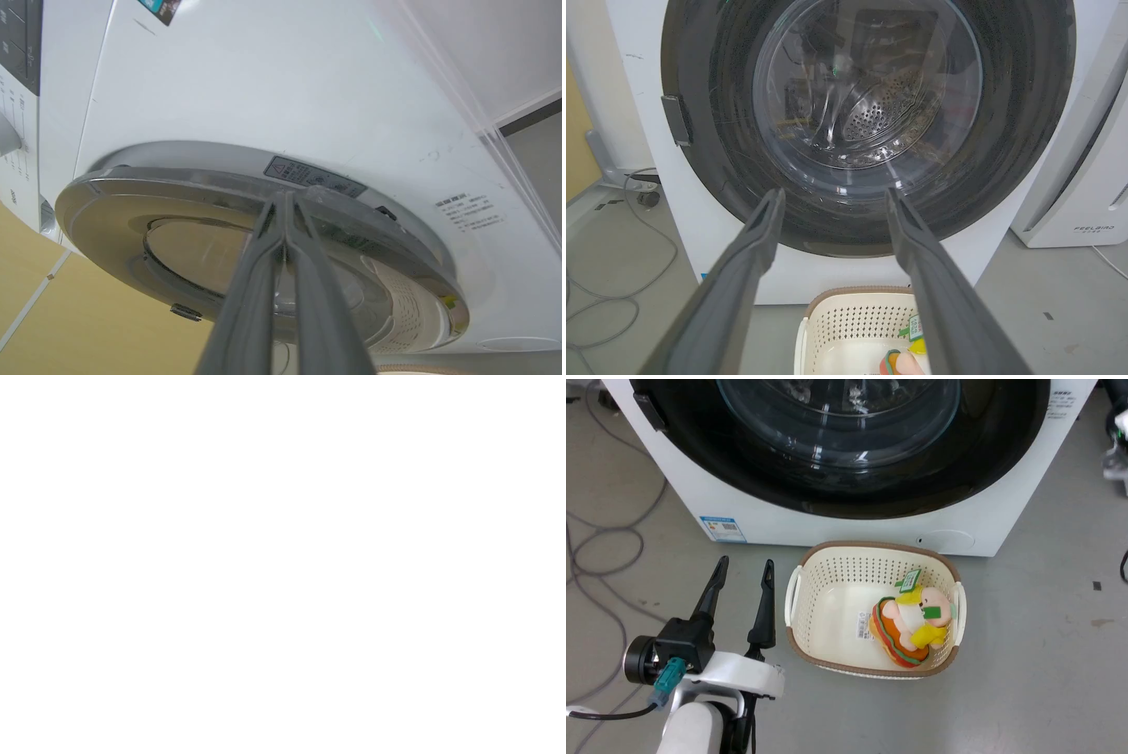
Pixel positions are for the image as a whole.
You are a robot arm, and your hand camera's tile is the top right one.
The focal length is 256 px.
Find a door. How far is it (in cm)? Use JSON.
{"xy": [718, 156], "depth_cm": 34.5}
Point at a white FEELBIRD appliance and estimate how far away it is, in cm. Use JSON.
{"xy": [1107, 156], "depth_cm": 58.4}
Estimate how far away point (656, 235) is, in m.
0.775
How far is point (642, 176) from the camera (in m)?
0.944
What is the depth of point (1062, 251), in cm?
79.4
